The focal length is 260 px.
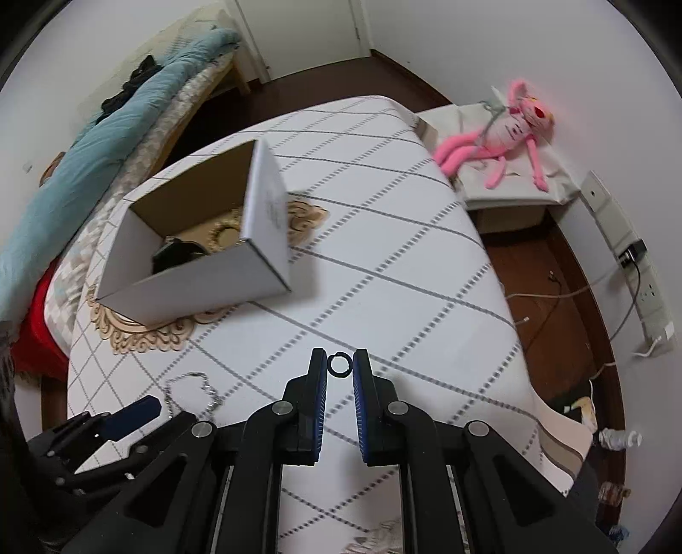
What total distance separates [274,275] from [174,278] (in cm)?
7.3

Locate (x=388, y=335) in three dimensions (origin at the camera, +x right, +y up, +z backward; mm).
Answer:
(33, -31, -173)

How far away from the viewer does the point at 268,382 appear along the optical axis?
0.175 metres

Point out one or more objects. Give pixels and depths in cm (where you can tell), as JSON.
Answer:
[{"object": "pink plush toy", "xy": [503, 137], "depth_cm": 49.2}, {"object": "small dark ring", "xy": [340, 365]}, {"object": "power strip", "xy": [640, 298]}, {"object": "blue blanket", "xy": [107, 141]}]

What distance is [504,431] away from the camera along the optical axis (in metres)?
0.127

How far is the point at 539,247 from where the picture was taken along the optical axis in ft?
1.992

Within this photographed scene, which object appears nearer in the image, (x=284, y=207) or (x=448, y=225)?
(x=448, y=225)

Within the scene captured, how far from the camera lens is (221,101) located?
64.28 inches

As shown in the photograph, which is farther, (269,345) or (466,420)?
(269,345)

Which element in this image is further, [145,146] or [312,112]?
[145,146]

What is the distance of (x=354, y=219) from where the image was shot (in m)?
0.220

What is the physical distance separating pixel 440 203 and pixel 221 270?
184 millimetres

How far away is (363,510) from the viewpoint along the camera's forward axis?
125 millimetres

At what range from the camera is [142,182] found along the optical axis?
501mm

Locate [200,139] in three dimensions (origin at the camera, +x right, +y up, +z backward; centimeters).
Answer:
(-90.6, 98.3, -134.3)

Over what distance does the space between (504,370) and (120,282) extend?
33.5cm

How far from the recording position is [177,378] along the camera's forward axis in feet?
0.624

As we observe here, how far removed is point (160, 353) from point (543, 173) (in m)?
0.806
